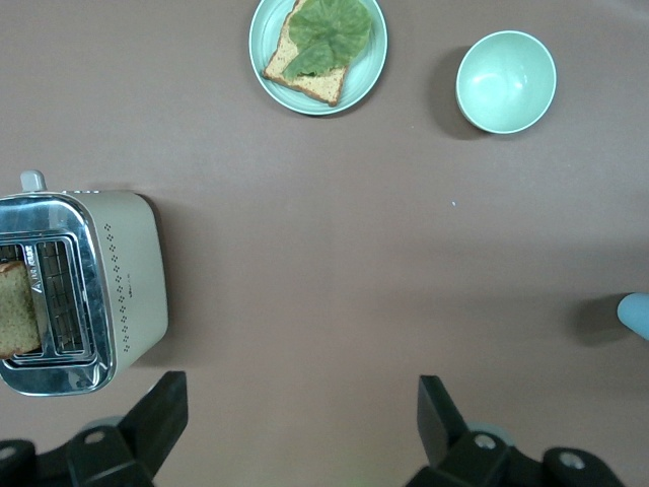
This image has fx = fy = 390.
Input: How much distance separates the camera from pixel (177, 419)? Reply in plain English.
Output: Its depth is about 14.3 cm.
Input: How much distance separates the camera from pixel (521, 84)? Reply in plain English.
Output: Its depth is about 56.3 cm.
Input: How much distance separates the camera from pixel (308, 253)? Reply in plain English.
Output: Its depth is about 62.5 cm.
Input: How much distance separates the camera from pixel (230, 101)? Reply in plain English.
Output: Its depth is about 59.4 cm.
